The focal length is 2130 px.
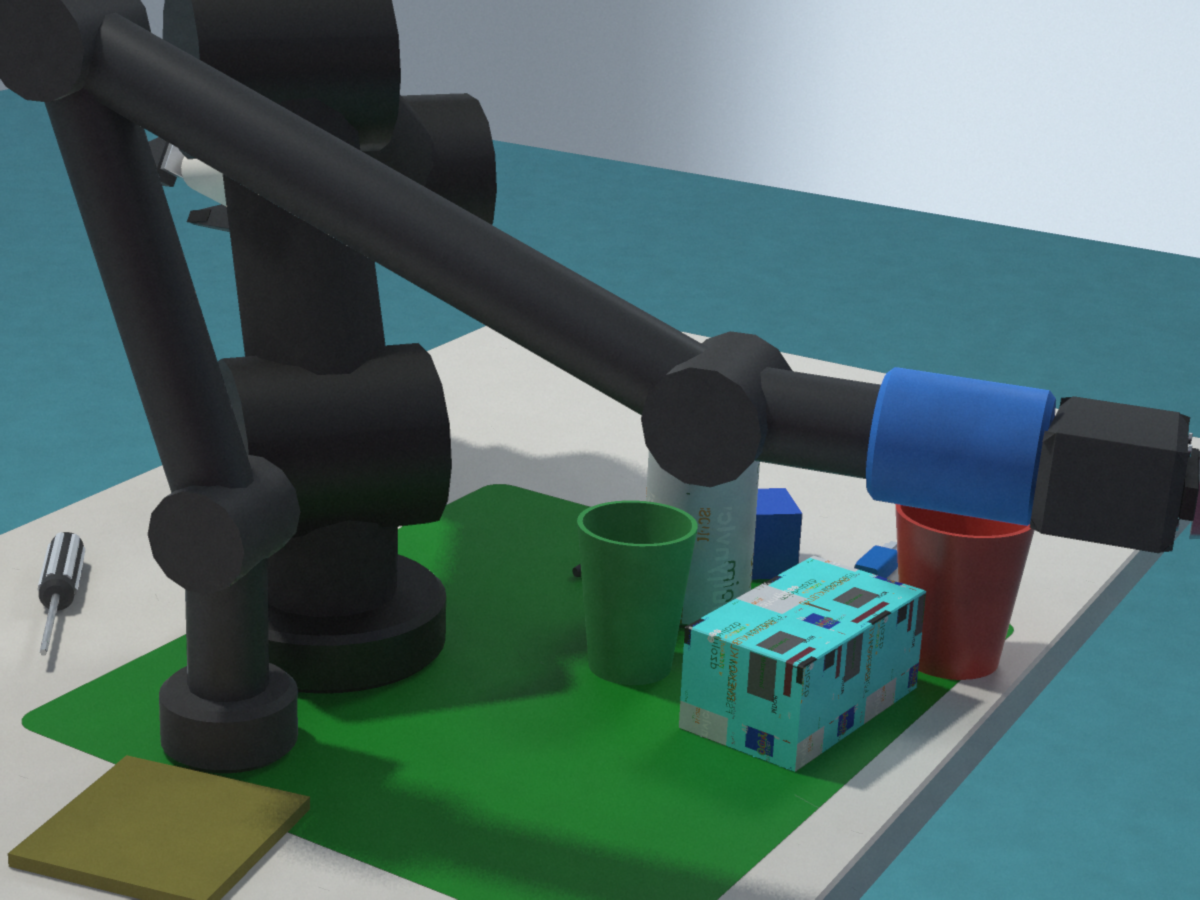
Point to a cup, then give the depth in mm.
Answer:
(634, 586), 1170 mm

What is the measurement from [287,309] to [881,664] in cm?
37.7

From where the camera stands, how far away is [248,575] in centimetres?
106.5

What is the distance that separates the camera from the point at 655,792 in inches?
42.75

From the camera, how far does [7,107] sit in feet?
21.815

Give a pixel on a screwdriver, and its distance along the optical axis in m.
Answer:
(59, 578), 1.252 m

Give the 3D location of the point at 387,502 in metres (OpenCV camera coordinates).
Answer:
(-0.116, 0.029, 1.164)

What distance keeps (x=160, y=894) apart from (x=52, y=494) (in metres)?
2.797

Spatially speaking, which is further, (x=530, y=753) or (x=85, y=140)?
(x=530, y=753)

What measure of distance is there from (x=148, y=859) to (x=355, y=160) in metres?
0.337

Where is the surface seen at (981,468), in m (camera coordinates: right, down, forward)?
(0.158, 0.008, 0.882)

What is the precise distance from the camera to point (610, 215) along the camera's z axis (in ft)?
18.619

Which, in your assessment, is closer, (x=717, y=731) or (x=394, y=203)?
(x=394, y=203)

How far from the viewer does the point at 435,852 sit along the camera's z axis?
1.023m

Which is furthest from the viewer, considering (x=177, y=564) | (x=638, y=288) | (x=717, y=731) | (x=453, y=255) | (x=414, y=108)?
(x=638, y=288)

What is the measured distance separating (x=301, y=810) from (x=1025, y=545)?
1.417 feet

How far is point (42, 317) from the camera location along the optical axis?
4.613m

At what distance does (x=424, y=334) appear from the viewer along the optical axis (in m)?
4.614

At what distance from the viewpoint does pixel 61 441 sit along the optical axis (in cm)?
390.6
